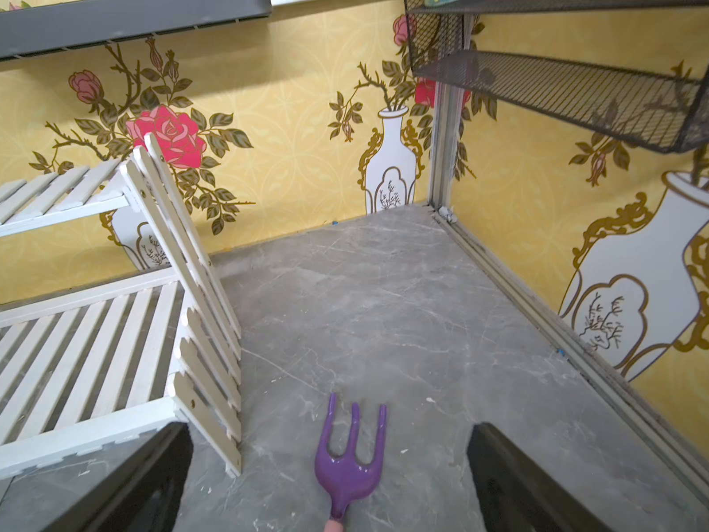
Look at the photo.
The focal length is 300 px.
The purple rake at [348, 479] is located 26.2 cm from the end effector's fingertips.
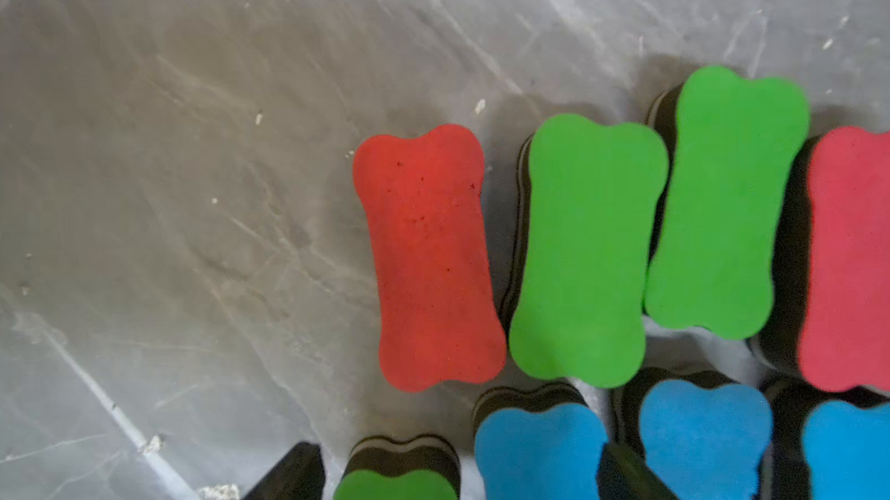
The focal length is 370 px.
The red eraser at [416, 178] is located 7.3 cm from the end effector's fingertips.
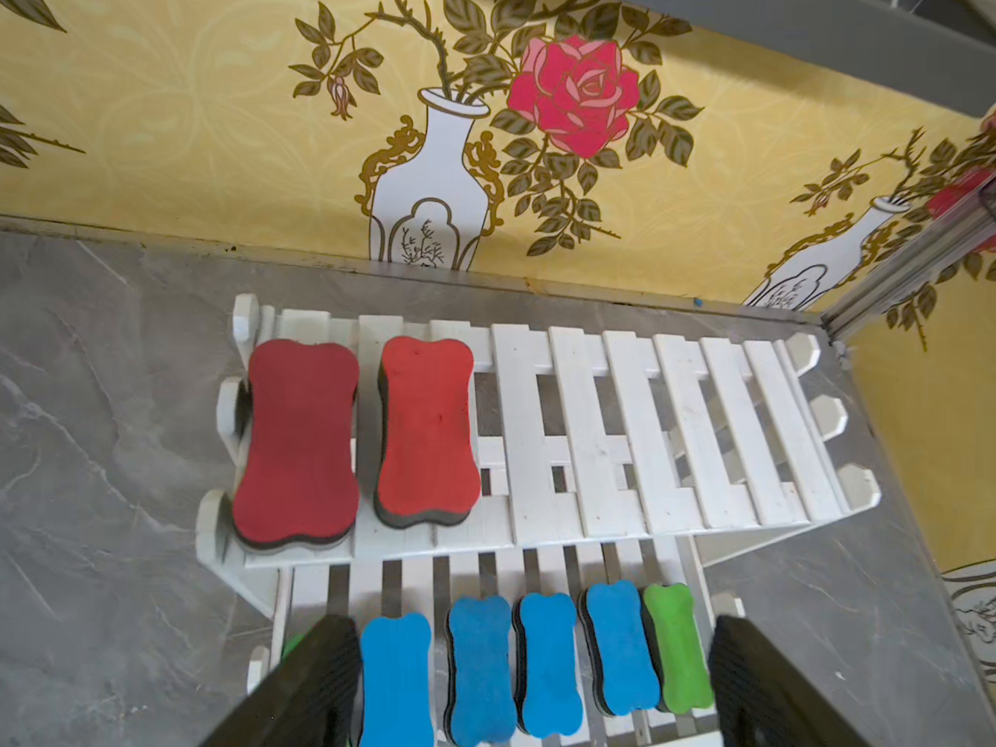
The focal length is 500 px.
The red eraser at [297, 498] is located 10.7 cm from the end effector's fingertips.
